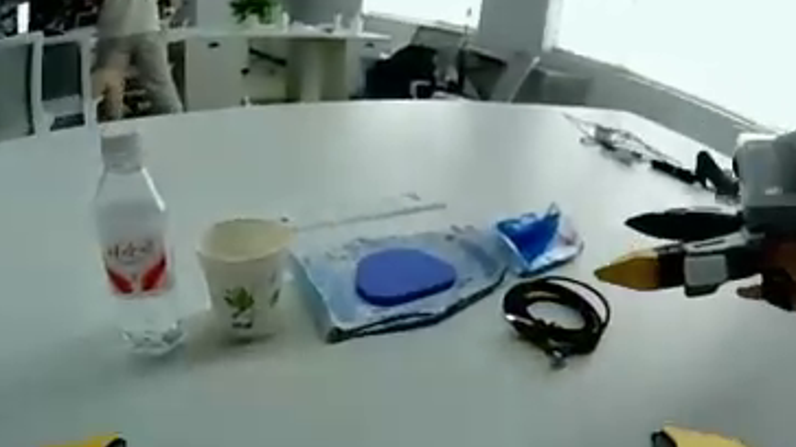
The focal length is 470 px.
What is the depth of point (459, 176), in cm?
75.3
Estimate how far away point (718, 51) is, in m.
1.76
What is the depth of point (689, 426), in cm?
31.0
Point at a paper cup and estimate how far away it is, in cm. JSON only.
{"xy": [237, 312], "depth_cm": 34.7}
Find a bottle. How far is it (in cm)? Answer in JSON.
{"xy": [132, 213], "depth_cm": 27.7}
